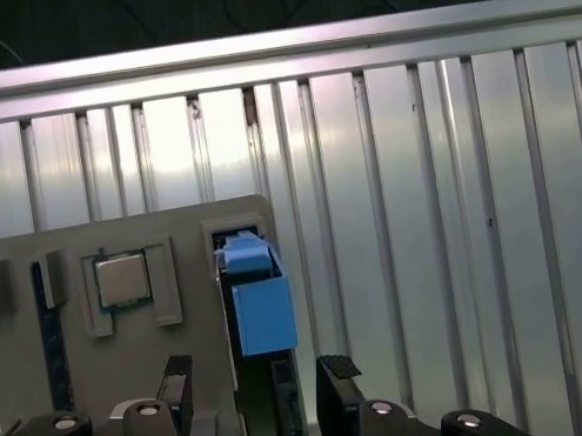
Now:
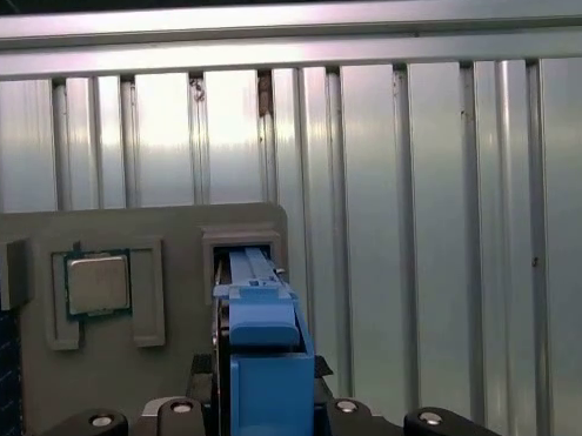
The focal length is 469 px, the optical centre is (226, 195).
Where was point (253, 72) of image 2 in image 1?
[238, 90]
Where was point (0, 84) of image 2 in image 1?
[33, 120]
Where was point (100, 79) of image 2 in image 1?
[114, 108]
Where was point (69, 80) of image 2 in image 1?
[89, 112]
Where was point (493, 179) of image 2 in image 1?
[445, 157]
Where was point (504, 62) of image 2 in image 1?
[443, 61]
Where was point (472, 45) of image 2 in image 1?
[414, 50]
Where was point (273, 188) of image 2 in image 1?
[265, 187]
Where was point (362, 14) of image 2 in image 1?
[322, 34]
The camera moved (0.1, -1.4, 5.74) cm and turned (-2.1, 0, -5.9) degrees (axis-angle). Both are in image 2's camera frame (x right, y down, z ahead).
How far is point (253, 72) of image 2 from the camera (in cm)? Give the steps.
In image 1: (238, 90)
Lens distortion: small
Without the rotation = (238, 90) rotated by (2.1, 0, 5.9) degrees = (250, 74)
Shift in x = 250 - 253 = -3 px, too small to triangulate
Depth: about 27.4 cm
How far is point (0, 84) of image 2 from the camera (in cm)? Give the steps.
In image 1: (33, 120)
Lens distortion: small
Without the rotation = (33, 120) rotated by (2.1, 0, 5.9) degrees = (41, 83)
Shift in x = 41 - 0 = 41 px
Pixels from centre = 41 - 226 = -185 px
Depth = (focal length * move right - pixels from centre * move ahead) / shift = (469 * 0.1 - (-185) * 5.74) / 41 = (46.9 - (-1061.9)) / 41 = 1108.8 / 41 = 27.0 cm
